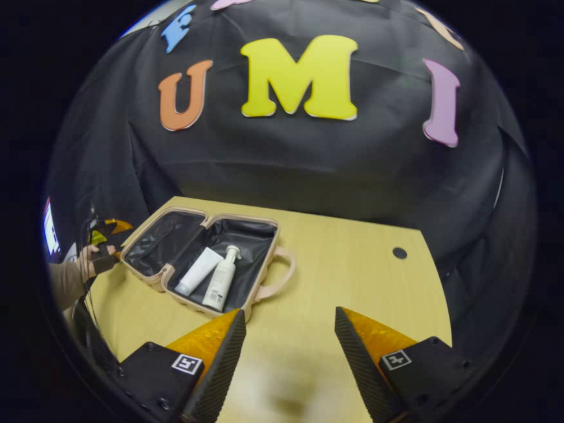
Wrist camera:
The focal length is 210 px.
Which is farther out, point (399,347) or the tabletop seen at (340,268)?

the tabletop seen at (340,268)

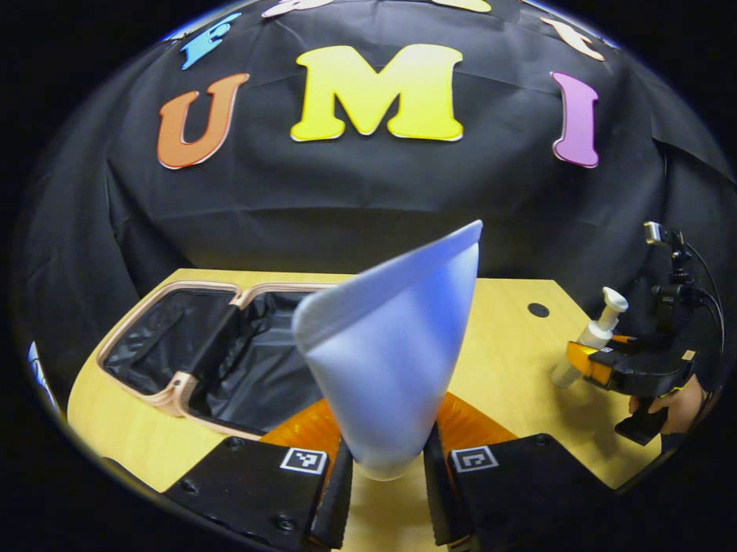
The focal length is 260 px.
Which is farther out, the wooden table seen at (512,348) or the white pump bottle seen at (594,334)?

the wooden table

